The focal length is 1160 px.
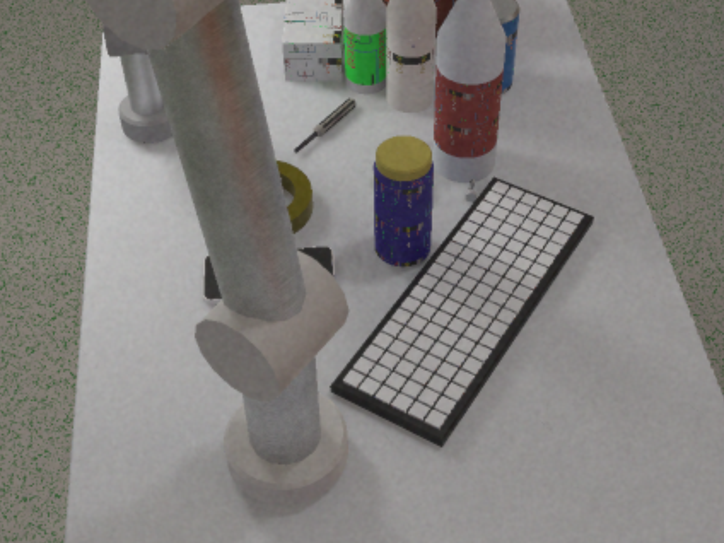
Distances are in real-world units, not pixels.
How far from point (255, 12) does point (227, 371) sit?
78.3 centimetres

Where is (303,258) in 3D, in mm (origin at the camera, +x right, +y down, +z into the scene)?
(-49, -11, 973)

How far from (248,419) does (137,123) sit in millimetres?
504

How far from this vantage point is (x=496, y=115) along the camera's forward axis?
132.5cm

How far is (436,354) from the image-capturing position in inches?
46.77

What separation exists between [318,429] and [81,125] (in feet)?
5.20

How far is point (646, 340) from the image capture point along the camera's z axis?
1.22 metres

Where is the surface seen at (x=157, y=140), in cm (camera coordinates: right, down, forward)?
(-25.2, -16.1, 143.3)

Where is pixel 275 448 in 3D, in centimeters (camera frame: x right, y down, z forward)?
(-7.9, 16.1, 106.3)

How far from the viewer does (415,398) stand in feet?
3.79

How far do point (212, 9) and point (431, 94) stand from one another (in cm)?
74.7

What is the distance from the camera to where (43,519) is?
6.081 ft

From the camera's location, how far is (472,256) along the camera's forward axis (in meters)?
1.28

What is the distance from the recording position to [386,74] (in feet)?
4.91

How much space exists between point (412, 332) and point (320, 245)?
175 mm

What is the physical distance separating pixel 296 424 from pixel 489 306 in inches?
11.38

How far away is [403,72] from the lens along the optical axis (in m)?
1.42

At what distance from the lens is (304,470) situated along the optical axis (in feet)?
3.54
